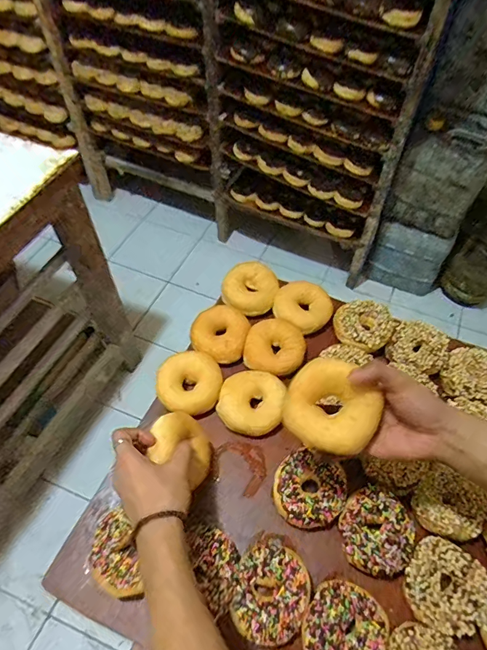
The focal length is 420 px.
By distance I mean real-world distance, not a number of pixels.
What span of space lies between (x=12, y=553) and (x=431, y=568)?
122.1cm

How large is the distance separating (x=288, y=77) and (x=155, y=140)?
0.698 meters

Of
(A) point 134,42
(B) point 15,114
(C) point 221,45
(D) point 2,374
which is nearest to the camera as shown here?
(D) point 2,374

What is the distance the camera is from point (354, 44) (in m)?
1.275

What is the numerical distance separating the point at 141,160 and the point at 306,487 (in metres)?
1.841

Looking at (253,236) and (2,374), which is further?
(253,236)

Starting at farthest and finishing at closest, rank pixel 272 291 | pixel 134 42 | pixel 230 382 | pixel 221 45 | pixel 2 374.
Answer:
pixel 134 42
pixel 221 45
pixel 2 374
pixel 272 291
pixel 230 382

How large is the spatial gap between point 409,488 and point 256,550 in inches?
8.22

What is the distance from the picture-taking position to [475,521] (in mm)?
489

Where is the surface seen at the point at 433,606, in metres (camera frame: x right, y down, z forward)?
(0.214, 0.317, 0.436)

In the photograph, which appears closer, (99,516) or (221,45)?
(99,516)

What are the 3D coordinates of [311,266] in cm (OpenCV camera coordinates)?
(34.1, -27.7, 211.0)

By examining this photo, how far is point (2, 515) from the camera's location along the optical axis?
1.167 meters

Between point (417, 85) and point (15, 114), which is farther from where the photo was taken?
point (15, 114)

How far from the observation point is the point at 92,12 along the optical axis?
1.624 metres

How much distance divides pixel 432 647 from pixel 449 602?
0.051 metres

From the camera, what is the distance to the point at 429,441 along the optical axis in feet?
1.364

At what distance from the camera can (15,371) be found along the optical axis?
47.61 inches

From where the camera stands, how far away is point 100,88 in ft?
5.970

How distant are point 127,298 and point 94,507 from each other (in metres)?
1.434

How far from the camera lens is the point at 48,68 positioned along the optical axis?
192.3 cm

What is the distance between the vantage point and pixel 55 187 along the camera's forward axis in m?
1.050

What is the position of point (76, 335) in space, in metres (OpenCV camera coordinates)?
(-0.526, 0.039, 1.358)
